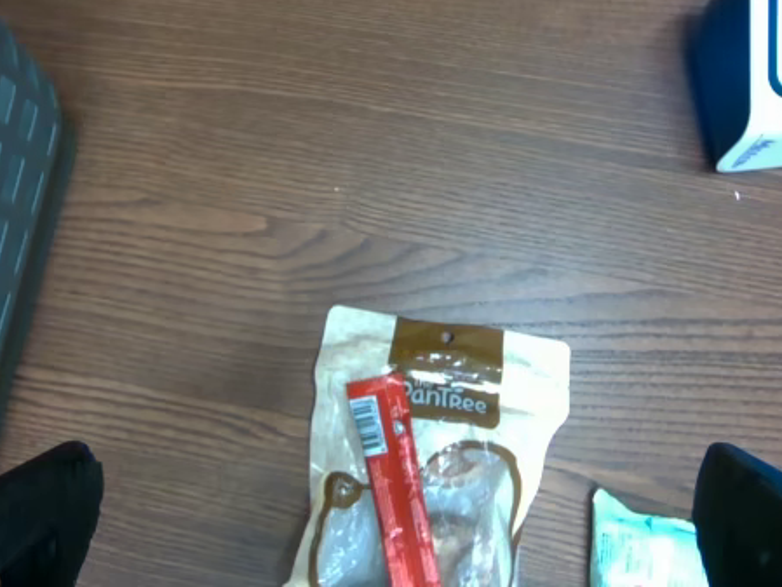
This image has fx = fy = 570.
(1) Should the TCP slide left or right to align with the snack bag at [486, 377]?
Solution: right
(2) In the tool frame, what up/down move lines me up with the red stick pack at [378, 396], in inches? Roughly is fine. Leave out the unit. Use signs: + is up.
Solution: -5
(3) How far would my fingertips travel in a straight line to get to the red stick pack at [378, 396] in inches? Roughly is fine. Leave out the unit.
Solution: 9
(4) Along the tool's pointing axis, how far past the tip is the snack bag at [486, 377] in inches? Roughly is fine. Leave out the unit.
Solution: 8
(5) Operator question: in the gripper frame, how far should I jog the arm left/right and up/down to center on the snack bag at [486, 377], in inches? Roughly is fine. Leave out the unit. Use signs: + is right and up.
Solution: (2, -5)
